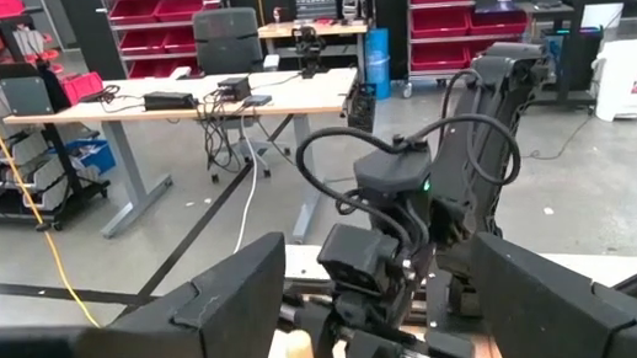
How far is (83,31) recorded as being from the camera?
4741mm

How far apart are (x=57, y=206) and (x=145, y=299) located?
1.102m

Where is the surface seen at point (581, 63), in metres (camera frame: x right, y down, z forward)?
(2.341, -1.032, 3.386)

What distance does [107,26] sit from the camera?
15.331 ft

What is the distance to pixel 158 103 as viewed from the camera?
2030 millimetres

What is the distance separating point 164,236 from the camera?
2445mm

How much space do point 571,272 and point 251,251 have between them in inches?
2.69

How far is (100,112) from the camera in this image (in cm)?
207.1

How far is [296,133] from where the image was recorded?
2.386 m

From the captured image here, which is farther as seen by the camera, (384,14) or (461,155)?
(384,14)

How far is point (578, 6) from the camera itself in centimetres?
312.5

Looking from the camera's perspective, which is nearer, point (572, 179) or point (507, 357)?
point (507, 357)

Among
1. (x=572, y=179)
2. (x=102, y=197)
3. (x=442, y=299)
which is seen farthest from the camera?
(x=102, y=197)

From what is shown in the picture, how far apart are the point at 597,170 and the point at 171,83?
282.0 cm

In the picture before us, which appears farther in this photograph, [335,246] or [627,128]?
[627,128]

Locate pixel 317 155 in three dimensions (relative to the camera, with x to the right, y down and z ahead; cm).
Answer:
(0.0, -18.6, 320.8)

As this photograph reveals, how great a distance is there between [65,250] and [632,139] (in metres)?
4.006

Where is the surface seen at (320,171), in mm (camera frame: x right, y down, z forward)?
(18, -54, 2969)

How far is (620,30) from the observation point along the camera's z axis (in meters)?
4.794

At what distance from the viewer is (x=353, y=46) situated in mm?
4087

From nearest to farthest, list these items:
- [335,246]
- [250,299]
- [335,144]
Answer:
[250,299] → [335,246] → [335,144]

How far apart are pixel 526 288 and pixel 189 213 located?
106.94 inches

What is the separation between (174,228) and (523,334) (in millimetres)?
2623
